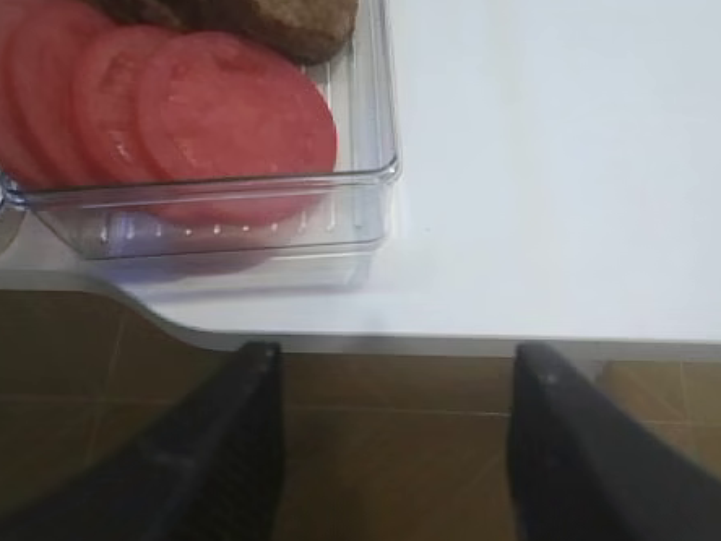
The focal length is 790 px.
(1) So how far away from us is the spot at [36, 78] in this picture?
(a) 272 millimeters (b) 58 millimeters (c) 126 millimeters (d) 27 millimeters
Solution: a
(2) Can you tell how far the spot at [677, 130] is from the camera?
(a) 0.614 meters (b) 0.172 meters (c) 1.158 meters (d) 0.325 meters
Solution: d
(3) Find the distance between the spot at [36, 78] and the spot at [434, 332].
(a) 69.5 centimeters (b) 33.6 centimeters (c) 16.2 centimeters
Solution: c
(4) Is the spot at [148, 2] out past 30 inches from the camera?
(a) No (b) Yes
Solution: a
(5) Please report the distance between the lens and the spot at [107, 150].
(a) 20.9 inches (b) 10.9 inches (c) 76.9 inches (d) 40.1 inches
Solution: b
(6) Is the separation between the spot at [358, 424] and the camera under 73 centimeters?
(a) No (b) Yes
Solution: a
